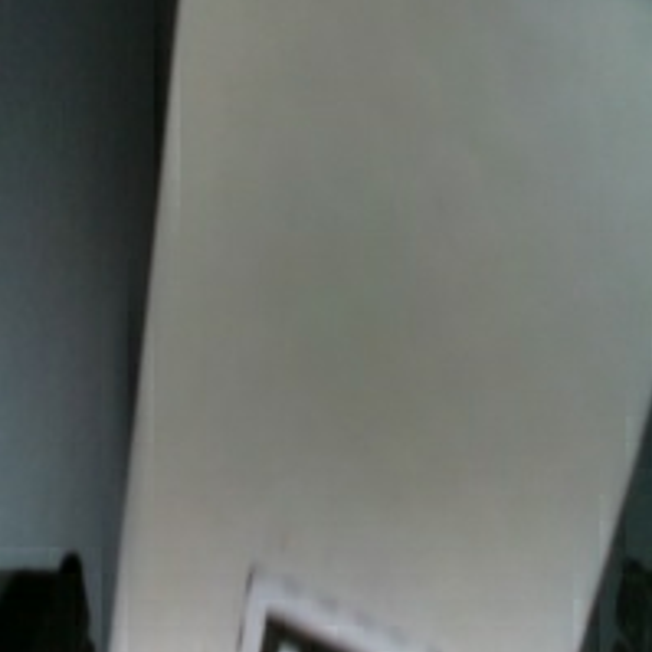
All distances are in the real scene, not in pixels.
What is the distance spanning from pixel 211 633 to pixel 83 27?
5.7 centimetres

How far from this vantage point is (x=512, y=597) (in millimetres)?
67

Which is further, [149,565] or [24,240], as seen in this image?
[24,240]

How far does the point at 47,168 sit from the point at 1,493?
0.037m

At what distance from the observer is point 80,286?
3.56 inches

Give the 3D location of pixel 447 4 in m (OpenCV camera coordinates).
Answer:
(0.013, -0.019, 0.056)

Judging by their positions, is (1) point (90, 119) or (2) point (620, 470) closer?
(2) point (620, 470)

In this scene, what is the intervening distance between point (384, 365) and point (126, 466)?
0.057 m

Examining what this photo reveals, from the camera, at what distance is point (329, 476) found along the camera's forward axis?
0.065 meters

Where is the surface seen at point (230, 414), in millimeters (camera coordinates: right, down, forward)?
(-12, 6, 63)

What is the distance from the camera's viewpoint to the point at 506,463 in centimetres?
6.4

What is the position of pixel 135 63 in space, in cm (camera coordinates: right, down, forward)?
(-3.1, -2.4, 8.4)

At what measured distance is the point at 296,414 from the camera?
0.063 metres

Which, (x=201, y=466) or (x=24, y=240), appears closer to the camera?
(x=201, y=466)

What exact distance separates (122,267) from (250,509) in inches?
1.60

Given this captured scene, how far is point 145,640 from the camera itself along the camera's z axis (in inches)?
2.69

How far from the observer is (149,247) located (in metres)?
0.089

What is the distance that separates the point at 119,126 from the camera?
86mm

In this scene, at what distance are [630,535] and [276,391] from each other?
75 millimetres

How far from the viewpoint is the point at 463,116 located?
0.189 ft

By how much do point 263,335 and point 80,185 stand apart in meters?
0.045
